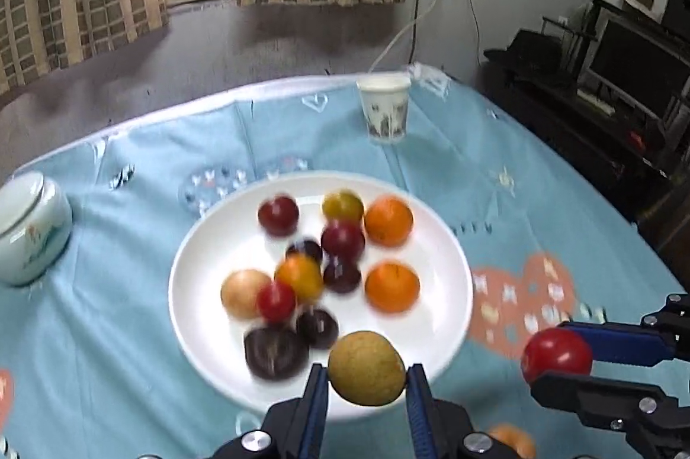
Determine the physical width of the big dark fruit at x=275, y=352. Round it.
around 0.05 meters

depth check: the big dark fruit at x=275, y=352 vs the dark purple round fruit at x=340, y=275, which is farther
the dark purple round fruit

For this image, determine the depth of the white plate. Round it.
around 0.33 meters

